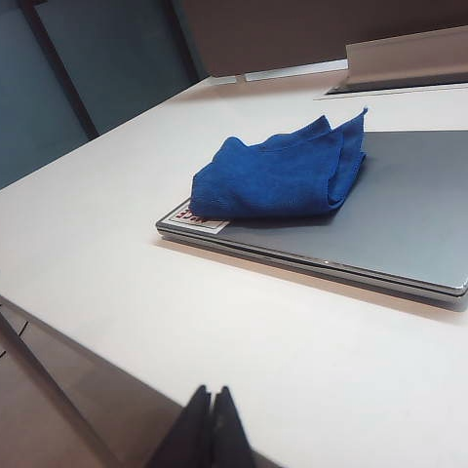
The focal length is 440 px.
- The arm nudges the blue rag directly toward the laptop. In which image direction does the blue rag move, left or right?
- right
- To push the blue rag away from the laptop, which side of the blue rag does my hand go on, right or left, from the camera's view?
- right
